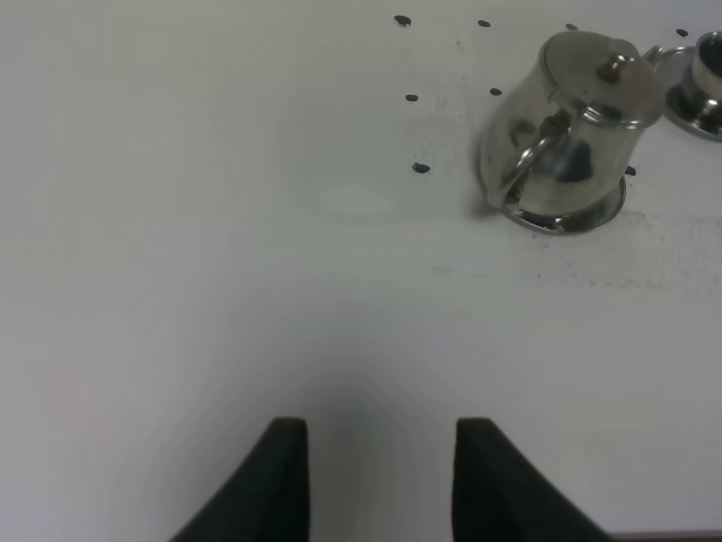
1. If the teapot lid were shoved to the right across the picture, would it head toward the edge or the middle?
the edge
2. What sign is the stainless steel teapot's horizontal offset from centre if rightward counts as positive, negative or positive?
positive
